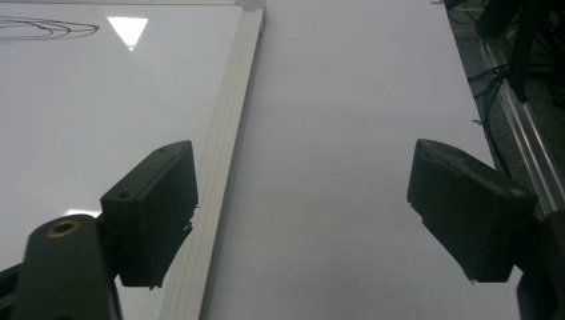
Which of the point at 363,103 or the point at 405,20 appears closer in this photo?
the point at 363,103

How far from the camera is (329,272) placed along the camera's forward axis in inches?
5.38

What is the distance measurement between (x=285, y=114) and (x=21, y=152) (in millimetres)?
162

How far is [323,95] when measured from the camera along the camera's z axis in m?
0.190

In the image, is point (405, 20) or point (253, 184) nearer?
point (253, 184)

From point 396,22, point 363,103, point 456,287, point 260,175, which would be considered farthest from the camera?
point 396,22

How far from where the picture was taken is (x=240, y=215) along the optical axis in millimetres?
153

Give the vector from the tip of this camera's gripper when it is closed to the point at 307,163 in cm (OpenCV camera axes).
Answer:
(0.6, -0.4, 5.4)

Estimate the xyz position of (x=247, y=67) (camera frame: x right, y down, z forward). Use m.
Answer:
(-0.023, -0.061, 0.192)

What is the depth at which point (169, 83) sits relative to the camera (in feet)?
0.645

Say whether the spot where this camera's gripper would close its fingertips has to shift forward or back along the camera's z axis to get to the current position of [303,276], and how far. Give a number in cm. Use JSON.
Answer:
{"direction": "forward", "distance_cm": 2.4}

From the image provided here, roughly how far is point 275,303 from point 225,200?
5.5cm

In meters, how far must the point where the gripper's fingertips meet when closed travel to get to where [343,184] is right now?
0.053

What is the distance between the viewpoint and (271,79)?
0.200 meters

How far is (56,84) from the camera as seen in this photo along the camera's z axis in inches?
7.91

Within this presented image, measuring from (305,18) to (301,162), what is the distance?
0.132 m

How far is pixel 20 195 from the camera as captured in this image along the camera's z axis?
0.160 metres

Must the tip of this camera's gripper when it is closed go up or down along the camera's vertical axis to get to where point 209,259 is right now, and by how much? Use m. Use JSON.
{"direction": "down", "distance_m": 0.039}

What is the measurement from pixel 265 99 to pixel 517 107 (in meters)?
1.005

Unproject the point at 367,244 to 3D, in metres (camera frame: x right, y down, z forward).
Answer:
(0.042, 0.042, 0.142)

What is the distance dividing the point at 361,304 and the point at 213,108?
5.42 inches

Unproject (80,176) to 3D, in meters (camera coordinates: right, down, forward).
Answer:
(-0.115, 0.010, 0.165)

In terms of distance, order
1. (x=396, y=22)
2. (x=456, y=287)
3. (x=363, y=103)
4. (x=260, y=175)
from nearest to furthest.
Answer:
(x=456, y=287)
(x=260, y=175)
(x=363, y=103)
(x=396, y=22)

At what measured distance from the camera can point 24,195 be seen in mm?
160

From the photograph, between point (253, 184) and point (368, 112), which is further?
point (368, 112)

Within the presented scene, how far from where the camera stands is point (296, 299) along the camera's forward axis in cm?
13.1

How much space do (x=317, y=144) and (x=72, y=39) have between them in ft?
0.681
